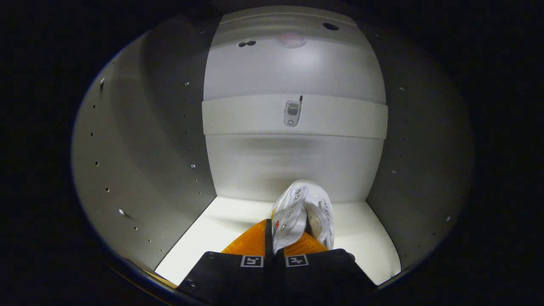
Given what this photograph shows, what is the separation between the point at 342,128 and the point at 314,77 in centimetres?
11.0

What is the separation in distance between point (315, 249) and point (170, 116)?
24.9 centimetres

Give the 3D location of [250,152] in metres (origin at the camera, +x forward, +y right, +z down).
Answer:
(0.244, -0.043, -0.013)

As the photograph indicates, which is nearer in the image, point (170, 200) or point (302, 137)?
point (170, 200)

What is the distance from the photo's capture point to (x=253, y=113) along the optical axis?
220mm

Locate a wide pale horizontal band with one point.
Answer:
(238,117)

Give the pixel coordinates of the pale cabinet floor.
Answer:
(221, 229)

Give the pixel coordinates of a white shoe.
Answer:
[302,212]

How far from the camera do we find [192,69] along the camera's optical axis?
0.17m

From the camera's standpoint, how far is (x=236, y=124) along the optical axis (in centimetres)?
22.9

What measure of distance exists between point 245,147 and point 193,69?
0.20 metres

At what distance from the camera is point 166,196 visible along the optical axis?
0.15m

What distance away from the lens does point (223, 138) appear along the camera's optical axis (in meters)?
0.24

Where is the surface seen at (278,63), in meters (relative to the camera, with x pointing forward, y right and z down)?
(0.184, 0.007, -0.184)

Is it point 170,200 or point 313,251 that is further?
point 170,200

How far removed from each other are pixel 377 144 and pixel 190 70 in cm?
37.8

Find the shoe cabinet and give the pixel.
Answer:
(140, 170)

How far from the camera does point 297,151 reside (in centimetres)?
23.4

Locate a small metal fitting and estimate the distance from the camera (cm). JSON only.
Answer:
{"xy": [193, 166], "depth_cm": 21.9}

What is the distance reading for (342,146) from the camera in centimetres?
22.3

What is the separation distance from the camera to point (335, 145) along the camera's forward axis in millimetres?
224
